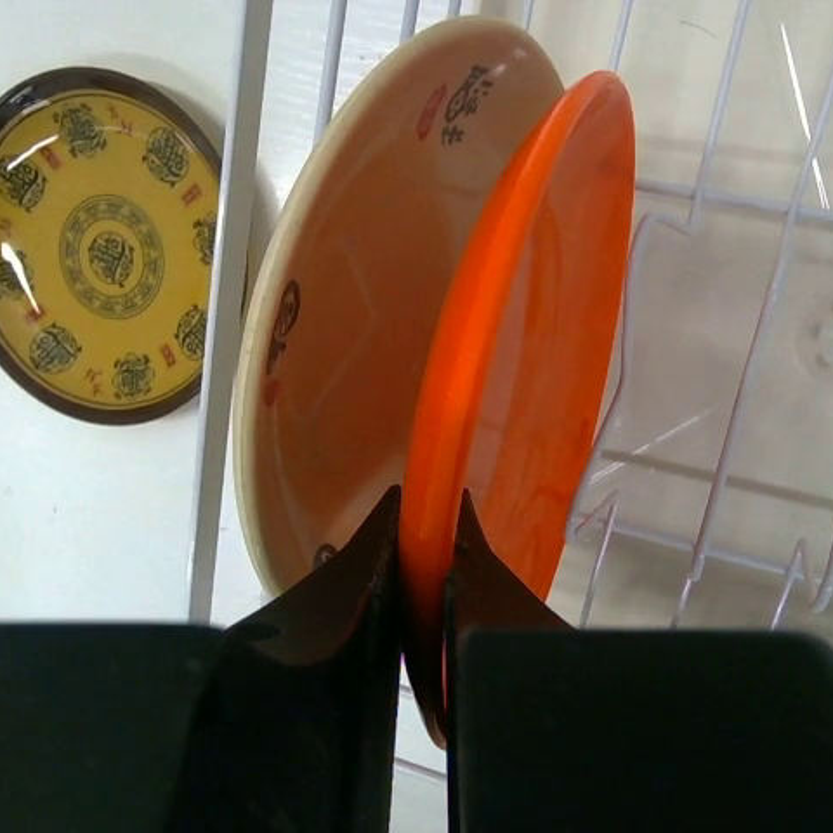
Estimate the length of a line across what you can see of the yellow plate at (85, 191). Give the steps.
True size ≈ 15.0 cm
Edges: (64, 412), (96, 70)
Apparent size = √((96 − 64)² + (412 − 70)²) = 343 px
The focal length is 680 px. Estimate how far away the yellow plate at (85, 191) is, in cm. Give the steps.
Distance = focal length × true size / apparent size = 680 × 15.0 / 343 = 29.7 cm
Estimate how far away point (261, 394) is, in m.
0.121
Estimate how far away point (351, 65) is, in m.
0.266
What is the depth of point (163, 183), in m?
0.291
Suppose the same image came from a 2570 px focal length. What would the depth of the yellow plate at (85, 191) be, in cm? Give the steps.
Distance = focal length × true size / apparent size = 2570 × 15.0 / 343 = 112.4 cm
